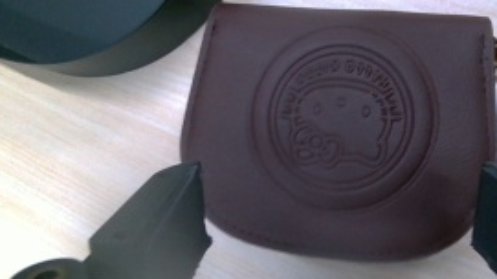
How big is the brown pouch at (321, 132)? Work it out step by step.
Physical size ≈ 10.5 cm
Opposite edges: (184, 126), (496, 141)
Size in pixels = √((496 - 184)² + (141 - 126)²) = 312 px
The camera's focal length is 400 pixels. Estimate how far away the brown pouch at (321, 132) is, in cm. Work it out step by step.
Distance from the camera = focal length × physical size / size in pixels = 400 × 10.5 / 312 = 13.5 cm
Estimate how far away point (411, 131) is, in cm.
13.0
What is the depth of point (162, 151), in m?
0.175
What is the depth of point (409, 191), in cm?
13.2
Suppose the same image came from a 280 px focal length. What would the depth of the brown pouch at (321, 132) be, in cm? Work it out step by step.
Distance from the camera = focal length × physical size / size in pixels = 280 × 10.5 / 312 = 9.4 cm
